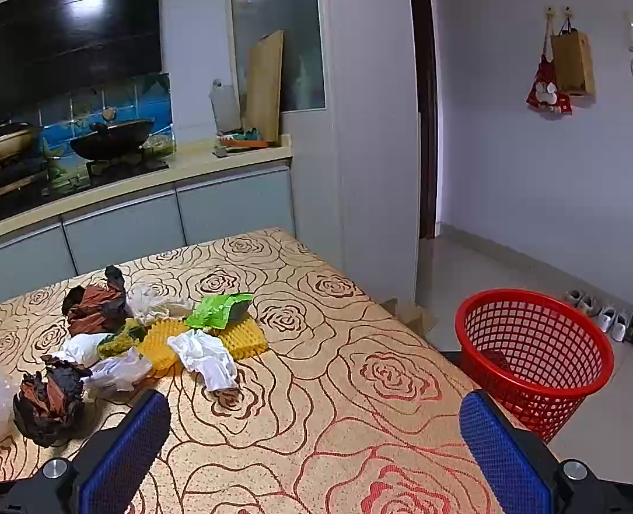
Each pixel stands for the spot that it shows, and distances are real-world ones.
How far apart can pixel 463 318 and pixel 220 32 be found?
62.92 inches

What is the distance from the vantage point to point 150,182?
3.161 ft

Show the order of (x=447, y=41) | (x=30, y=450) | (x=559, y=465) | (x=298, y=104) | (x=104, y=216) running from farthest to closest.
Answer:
(x=447, y=41), (x=298, y=104), (x=104, y=216), (x=30, y=450), (x=559, y=465)

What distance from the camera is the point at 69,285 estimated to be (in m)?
0.53

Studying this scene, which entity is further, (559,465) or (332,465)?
(332,465)

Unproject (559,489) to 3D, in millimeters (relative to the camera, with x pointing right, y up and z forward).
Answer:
(56, -50, 54)

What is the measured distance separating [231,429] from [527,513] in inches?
9.70

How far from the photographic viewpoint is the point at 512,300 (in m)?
0.44

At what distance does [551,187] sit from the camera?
1666 millimetres

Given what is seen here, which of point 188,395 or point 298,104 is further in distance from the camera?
point 298,104

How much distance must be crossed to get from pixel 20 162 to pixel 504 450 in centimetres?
135.5

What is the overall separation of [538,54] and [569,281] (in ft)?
4.20

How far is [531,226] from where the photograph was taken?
185.6cm

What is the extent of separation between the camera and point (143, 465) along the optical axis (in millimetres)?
80

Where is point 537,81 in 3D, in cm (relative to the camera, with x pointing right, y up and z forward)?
(115.0, 95.9, 147.4)

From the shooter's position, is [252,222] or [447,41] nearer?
[252,222]

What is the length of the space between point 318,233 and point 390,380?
0.86 m

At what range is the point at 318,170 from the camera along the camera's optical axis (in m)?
1.04

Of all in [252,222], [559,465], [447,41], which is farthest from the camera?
[447,41]

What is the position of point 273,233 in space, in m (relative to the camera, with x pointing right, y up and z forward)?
(-0.081, 0.044, 0.676)

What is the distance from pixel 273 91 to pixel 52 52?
93.8 centimetres

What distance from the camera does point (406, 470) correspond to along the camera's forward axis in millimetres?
213

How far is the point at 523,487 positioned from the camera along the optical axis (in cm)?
6.1
